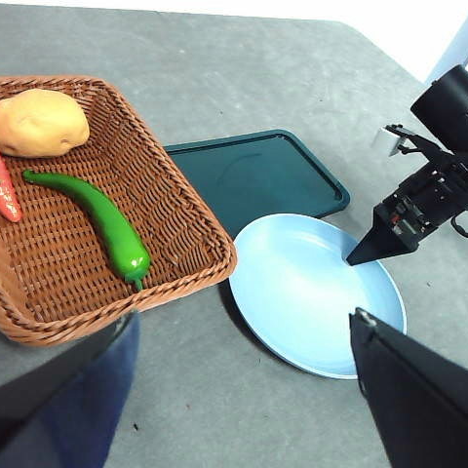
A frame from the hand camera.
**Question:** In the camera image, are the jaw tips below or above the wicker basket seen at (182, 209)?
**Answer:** below

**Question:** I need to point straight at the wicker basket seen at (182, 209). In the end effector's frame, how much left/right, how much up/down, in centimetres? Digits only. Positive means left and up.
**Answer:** [6.1, -5.4]

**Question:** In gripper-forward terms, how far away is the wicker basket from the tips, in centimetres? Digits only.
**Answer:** 29.3

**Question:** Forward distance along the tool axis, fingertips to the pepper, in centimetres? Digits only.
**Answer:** 26.1

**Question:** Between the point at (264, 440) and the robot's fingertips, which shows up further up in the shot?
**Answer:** the robot's fingertips

